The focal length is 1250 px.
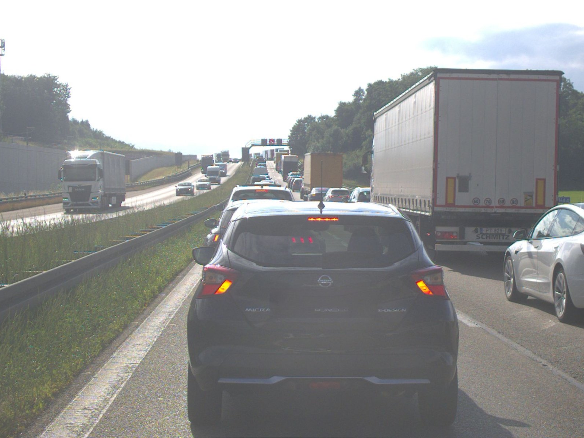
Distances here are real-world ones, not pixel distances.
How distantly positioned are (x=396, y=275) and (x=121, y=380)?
350 cm

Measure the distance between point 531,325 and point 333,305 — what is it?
774cm

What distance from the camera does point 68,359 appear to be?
1013 centimetres

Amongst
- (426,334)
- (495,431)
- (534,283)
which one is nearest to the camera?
(426,334)

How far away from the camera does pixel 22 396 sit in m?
8.67

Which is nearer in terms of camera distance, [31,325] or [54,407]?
[54,407]

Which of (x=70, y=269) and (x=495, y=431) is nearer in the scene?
(x=495, y=431)

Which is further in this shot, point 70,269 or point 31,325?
point 70,269

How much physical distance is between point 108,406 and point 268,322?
2.10m

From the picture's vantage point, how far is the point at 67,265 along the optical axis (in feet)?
45.1

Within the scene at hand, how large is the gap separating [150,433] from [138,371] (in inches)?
106

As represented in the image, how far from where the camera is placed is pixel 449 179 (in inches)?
987

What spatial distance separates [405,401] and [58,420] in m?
2.51

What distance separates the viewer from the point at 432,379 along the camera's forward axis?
7.37 metres

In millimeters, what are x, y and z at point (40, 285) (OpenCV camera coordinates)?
(-2297, 604, 11398)

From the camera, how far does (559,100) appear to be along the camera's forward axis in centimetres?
2505

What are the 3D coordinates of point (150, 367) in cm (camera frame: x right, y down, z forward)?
(-123, 128, 1090)

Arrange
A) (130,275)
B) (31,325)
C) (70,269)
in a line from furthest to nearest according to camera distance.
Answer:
(130,275) → (70,269) → (31,325)

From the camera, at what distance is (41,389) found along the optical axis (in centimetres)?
922

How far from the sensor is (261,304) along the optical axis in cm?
751

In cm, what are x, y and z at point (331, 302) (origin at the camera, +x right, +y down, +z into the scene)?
(24, 50, 750)

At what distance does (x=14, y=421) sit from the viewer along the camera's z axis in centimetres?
787

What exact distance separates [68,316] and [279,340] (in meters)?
3.87
